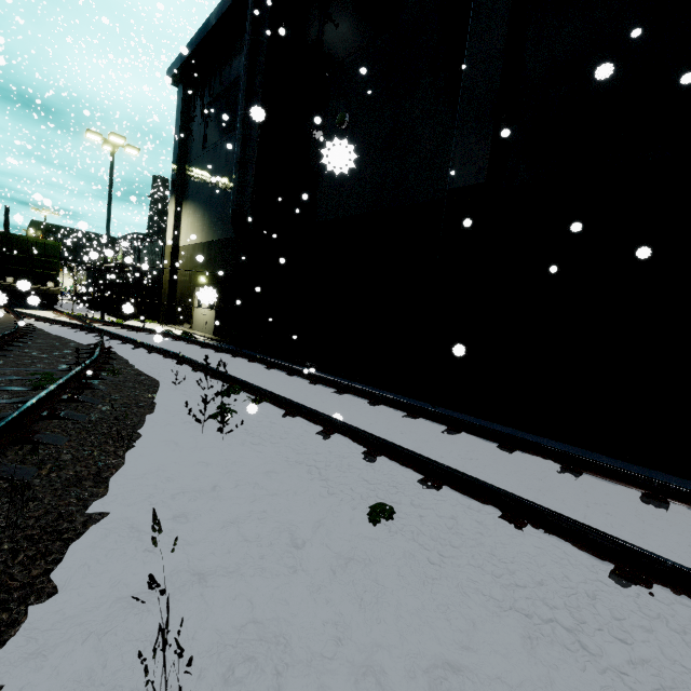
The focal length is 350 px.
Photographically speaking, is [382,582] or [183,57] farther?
[183,57]

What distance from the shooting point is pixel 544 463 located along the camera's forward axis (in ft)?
15.5

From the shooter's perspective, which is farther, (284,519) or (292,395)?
(292,395)

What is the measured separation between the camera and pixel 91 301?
108ft

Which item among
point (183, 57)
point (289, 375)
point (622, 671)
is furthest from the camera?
point (183, 57)

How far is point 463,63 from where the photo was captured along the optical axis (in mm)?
8234

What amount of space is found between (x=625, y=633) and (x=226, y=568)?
2548 mm

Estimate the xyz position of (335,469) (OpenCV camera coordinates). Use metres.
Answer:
(-0.12, 1.42, 3.96)

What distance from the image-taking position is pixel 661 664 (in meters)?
1.94

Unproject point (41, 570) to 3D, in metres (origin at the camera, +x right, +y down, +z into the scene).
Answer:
(-1.88, 1.39, 2.13)

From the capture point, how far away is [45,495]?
2.82 meters

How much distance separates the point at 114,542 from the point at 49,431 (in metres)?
2.28

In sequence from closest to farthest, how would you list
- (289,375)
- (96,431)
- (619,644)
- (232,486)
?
(619,644), (232,486), (96,431), (289,375)

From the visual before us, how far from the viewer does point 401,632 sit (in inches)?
79.7

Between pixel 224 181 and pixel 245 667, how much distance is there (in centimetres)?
1957

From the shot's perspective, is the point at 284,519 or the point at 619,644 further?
the point at 284,519

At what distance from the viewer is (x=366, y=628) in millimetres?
2021

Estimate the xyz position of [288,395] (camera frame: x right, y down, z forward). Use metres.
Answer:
(-1.13, 1.00, 6.89)

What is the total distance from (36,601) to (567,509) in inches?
170

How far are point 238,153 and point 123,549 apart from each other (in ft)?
43.4

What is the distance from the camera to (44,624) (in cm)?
182

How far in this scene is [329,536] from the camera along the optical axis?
9.25ft

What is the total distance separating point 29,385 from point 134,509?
12.6ft
